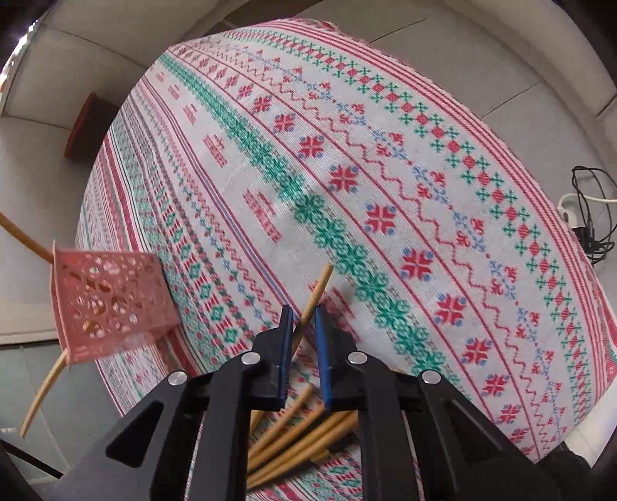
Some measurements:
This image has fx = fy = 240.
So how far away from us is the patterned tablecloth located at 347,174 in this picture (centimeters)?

About 12 cm from the camera.

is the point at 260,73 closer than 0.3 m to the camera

yes

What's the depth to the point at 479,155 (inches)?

Depth: 4 in.

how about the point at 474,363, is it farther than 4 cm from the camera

yes

